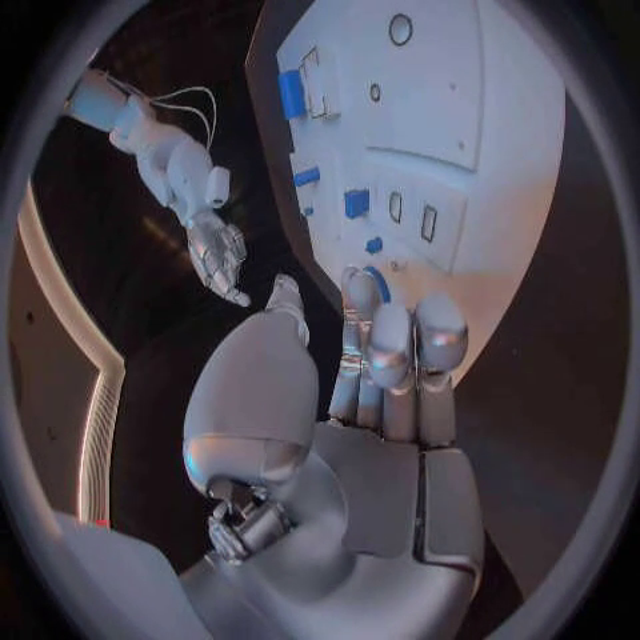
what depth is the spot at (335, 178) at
About 0.208 m.
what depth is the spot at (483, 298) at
About 0.108 m.
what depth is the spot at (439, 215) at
About 0.115 m.
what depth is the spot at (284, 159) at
About 0.329 m.
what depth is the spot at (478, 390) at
About 0.141 m.
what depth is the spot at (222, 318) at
About 1.038 m.
